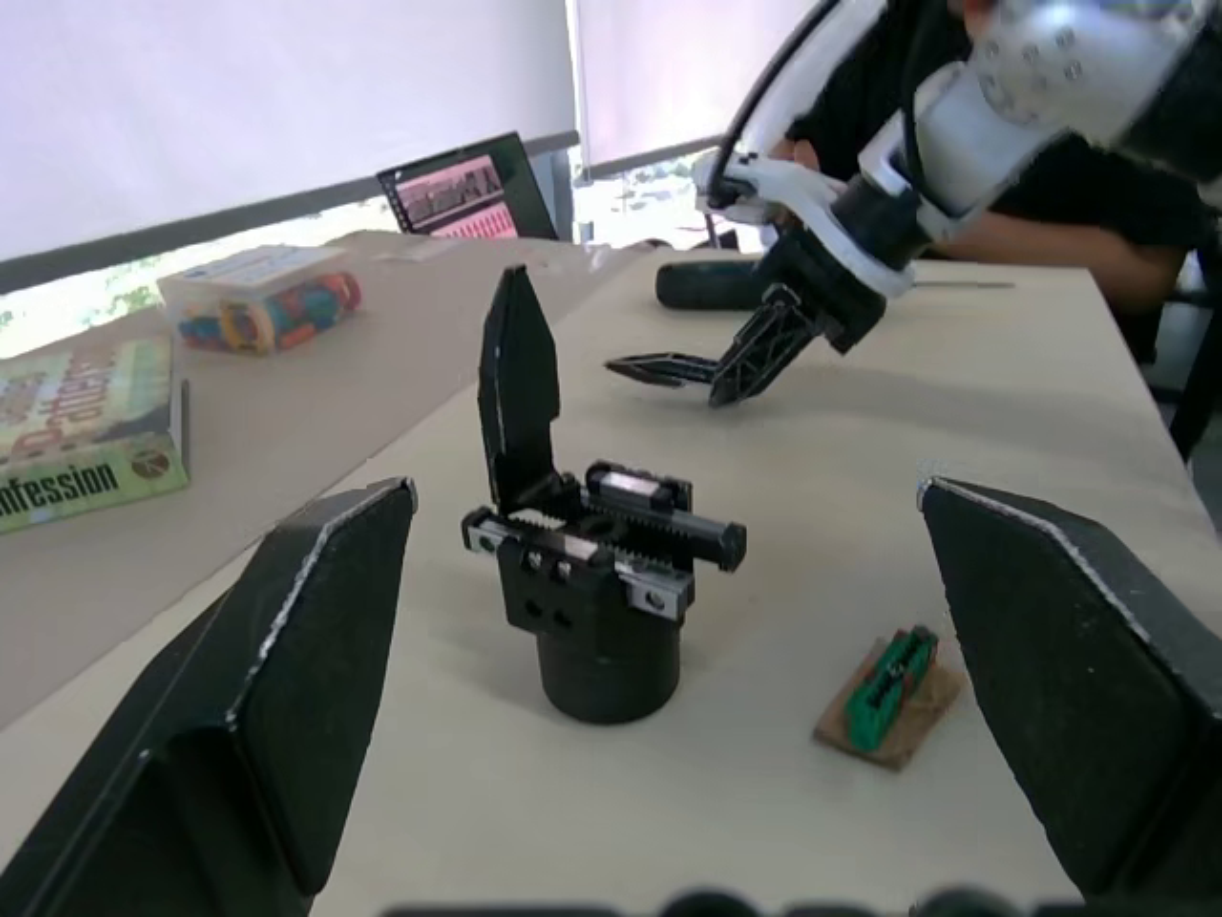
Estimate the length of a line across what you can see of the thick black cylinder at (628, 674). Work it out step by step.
Real span ≈ 4.3 cm
Endpoints: (542, 682), (677, 670)
Apparent span = √((677 - 542)² + (682 - 670)²) = 136 px
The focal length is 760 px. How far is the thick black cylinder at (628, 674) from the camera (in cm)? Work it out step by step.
Distance = focal length × real span / apparent span = 760 × 4.3 / 136 = 24.0 cm
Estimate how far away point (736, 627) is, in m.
0.275
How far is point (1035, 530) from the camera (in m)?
0.078
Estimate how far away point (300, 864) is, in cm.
6.8
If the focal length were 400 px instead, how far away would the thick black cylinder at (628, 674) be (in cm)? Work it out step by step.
Distance = focal length × real span / apparent span = 400 × 4.3 / 136 = 12.6 cm
